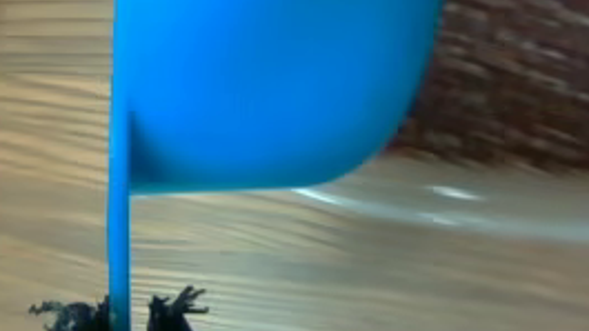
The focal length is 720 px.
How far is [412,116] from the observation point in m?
0.31

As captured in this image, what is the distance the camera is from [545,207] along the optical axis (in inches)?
12.55

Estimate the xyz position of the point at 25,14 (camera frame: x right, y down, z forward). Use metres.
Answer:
(-0.128, -0.072, 0.324)

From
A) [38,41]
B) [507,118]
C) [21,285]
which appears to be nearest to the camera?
[507,118]

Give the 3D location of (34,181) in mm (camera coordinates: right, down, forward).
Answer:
(-130, 9, 348)

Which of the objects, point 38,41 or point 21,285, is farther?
point 21,285

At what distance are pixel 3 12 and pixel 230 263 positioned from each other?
16.2 centimetres

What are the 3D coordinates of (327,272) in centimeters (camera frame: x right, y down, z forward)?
(1.3, 4.7, 34.0)

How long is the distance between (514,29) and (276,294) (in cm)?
15.4

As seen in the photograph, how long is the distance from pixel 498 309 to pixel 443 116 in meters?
0.09

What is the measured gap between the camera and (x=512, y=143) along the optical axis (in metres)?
0.31

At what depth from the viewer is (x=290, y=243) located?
1.109 ft

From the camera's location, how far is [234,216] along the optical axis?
338mm

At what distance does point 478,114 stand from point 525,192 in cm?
3.9

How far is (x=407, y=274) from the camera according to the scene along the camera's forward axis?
1.098ft

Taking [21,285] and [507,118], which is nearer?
[507,118]

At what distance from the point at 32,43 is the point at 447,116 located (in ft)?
0.62

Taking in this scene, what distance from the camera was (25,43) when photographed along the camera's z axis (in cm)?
32.8

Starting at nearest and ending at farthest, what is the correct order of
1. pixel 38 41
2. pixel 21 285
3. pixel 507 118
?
pixel 507 118, pixel 38 41, pixel 21 285

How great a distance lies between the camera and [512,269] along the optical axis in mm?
328

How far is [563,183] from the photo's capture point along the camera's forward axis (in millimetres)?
314

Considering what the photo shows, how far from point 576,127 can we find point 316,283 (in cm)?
12.5
